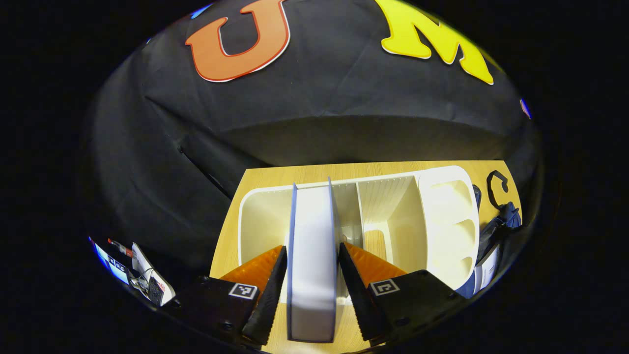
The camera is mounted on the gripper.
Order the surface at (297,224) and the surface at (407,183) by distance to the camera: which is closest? surface at (297,224)
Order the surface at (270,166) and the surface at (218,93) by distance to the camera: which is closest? surface at (218,93)
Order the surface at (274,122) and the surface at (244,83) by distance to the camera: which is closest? surface at (244,83)
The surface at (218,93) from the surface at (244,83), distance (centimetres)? 8.6
